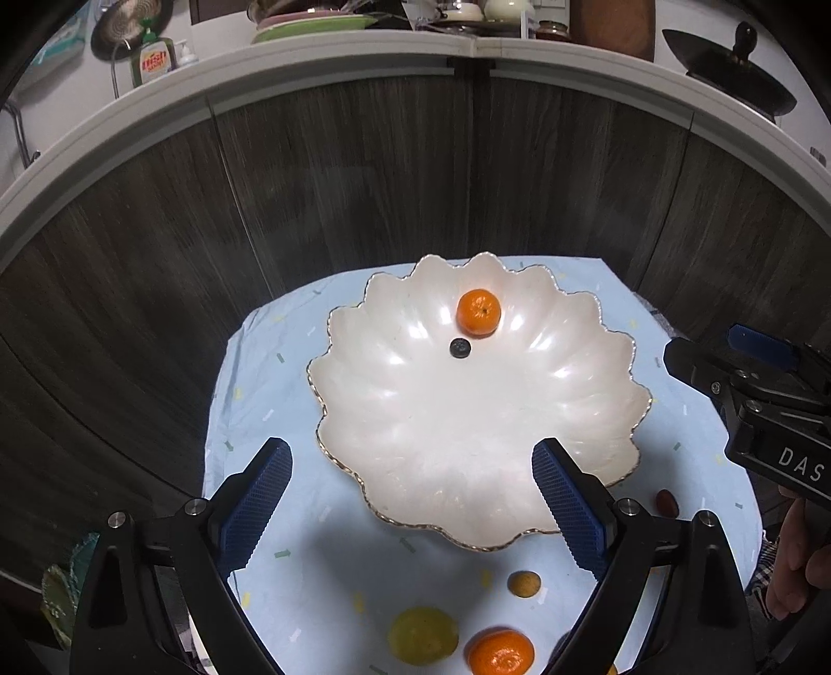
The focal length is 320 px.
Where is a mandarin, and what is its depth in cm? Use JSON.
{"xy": [479, 312], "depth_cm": 31.1}
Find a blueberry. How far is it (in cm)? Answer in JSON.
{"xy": [460, 348], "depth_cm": 31.6}
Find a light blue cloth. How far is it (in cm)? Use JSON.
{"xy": [291, 577], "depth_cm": 19.3}
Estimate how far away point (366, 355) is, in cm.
30.0
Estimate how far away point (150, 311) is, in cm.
31.4
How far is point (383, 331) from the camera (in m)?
0.314
